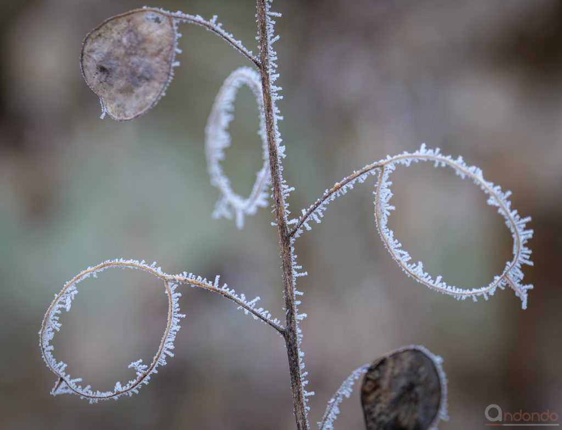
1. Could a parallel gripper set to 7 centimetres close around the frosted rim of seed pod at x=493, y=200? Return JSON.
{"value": true}
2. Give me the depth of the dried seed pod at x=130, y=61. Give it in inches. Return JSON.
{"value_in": 5.8}
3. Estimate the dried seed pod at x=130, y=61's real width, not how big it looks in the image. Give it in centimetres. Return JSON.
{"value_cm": 2.4}
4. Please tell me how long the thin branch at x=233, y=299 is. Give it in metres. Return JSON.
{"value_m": 0.033}
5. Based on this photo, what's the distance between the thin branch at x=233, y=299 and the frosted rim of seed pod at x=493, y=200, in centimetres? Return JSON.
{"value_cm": 7.2}
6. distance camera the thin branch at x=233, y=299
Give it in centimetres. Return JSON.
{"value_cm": 14.8}
